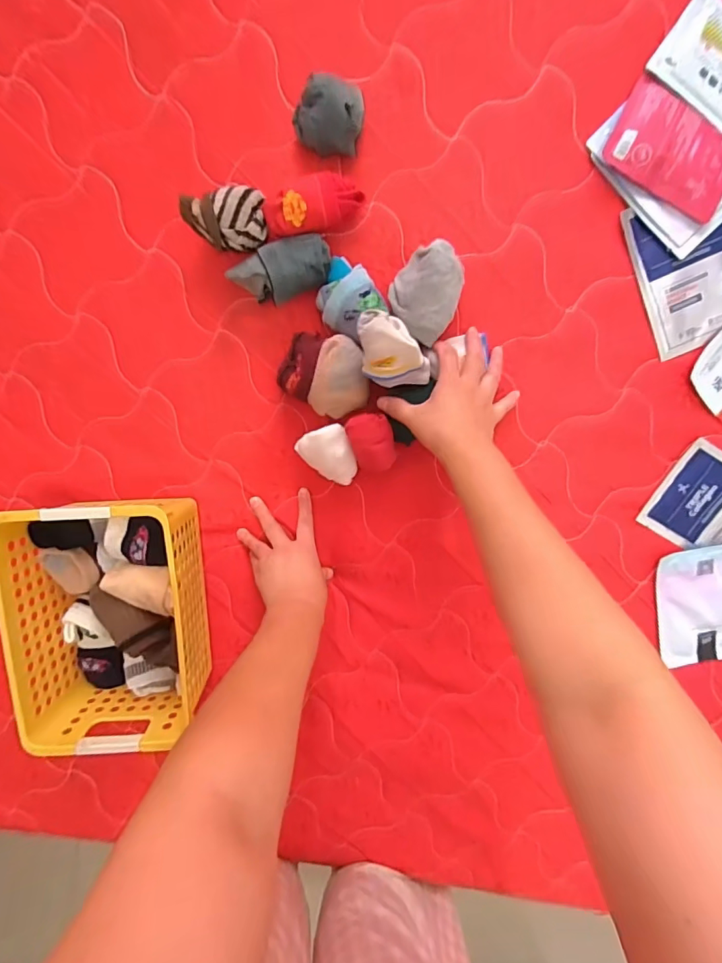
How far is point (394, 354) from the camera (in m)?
0.447
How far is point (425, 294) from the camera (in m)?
0.465
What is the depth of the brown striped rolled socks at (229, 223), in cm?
48.5
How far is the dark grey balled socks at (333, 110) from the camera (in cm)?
47.5
